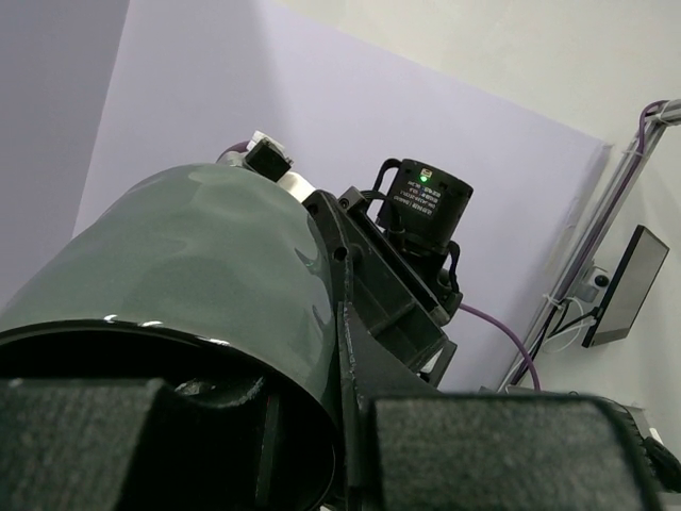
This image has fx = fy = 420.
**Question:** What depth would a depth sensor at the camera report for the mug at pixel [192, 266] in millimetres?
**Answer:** 88

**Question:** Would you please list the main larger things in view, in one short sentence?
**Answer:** There is a glossy grey-green round vessel, a black cylindrical device on a black mount, dark gripper fingers, a metal post and a flat panel by the wall.

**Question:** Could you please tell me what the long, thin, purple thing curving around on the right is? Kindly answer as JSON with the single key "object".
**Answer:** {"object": "cable"}

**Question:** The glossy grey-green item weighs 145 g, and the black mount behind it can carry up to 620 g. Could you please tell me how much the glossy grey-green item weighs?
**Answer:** 145 g

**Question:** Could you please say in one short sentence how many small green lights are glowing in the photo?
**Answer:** There is one glowing green light.

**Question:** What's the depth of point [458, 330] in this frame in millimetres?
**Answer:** 908

